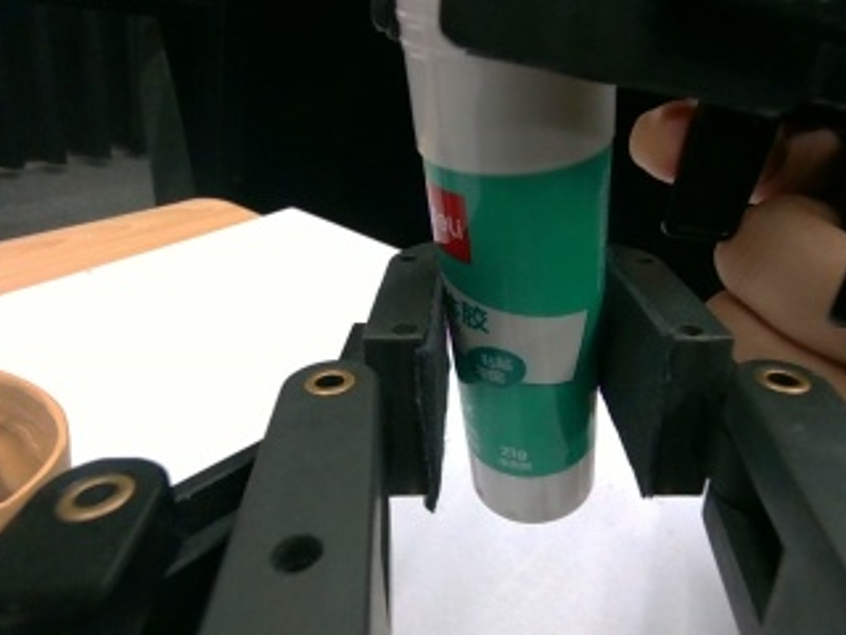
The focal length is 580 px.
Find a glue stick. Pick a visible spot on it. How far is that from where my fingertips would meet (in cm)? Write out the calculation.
Where the fingertips would meet: pixel (505, 293), depth ≈ 10.8 cm
Glue stick: pixel (514, 123), depth ≈ 7.1 cm
Ahead = object depth - fingertip depth = 7.1 - 10.8 = -3.7 cm
Right of the fingertips ≈ -0.1 cm
Down from the fingertips ≈ -1.9 cm
Straight-line distance = √(ahead² + right² + down²) = √((-3.7)² + (-0.1)² + (-1.9)²) = 4.2 cm
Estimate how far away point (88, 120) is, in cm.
208.0
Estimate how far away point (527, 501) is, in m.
0.10
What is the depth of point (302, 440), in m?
0.06
